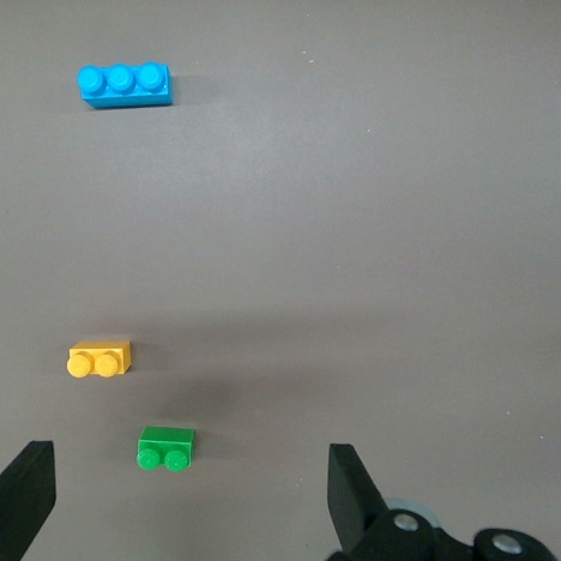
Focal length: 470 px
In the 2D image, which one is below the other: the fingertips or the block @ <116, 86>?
the fingertips
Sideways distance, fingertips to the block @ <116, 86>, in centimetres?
10.1 cm left
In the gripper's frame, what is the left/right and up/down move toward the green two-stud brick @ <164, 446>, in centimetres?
5.8 cm left / 16.6 cm down
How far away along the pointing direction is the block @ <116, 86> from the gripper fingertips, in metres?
~0.341 m
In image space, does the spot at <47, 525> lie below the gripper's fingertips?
yes
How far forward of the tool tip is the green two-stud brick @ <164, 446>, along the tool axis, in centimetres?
~36.2 cm
